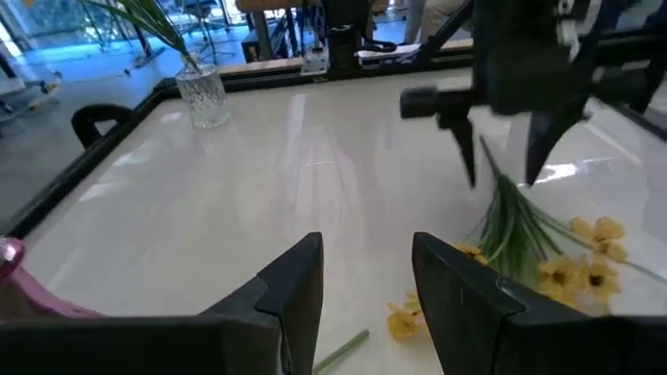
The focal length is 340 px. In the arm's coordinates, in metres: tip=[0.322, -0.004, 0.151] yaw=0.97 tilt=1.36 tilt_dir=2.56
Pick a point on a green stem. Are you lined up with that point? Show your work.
Green stem: pixel (350, 345)
Where the gripper would land if it went straight down: below the image
Offset right in the image ~ -0.014 m
Offset up in the image ~ 0.059 m
Image right, in the arm's axes = (cos(yaw), sin(yaw)) = (cos(0.97), sin(0.97)) = (0.565, 0.825)
Image up, in the arm's axes = (-sin(yaw), cos(yaw)) = (-0.825, 0.565)
Move = offset right * image right + offset up * image up = -0.014 * (0.565, 0.825) + 0.059 * (-0.825, 0.565) = (-0.057, 0.022) m
Target = tip + move = (0.322, -0.004) + (-0.057, 0.022) = (0.265, 0.018) m
Length of the move = sqrt((-0.057)**2 + 0.022**2) = 0.061 m
Lined up (within 0.02 m)? 0.061 >= 0.02, so no
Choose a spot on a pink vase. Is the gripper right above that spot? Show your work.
Pink vase: pixel (28, 302)
Where the gripper would land if it went straight down: below the image
Offset right in the image ~ -0.138 m
Offset up in the image ~ 0.008 m
Image right, in the arm's axes = (cos(yaw), sin(yaw)) = (cos(0.97), sin(0.97)) = (0.565, 0.825)
Image up, in the arm's axes = (-sin(yaw), cos(yaw)) = (-0.825, 0.565)
Move = offset right * image right + offset up * image up = -0.138 * (0.565, 0.825) + 0.008 * (-0.825, 0.565) = (-0.085, -0.109) m
Target = tip + move = (0.322, -0.004) + (-0.085, -0.109) = (0.237, -0.113) m
Length of the move = sqrt((-0.085)**2 + (-0.109)**2) = 0.138 m
Lined up (within 0.02 m)? 0.138 >= 0.02, so no
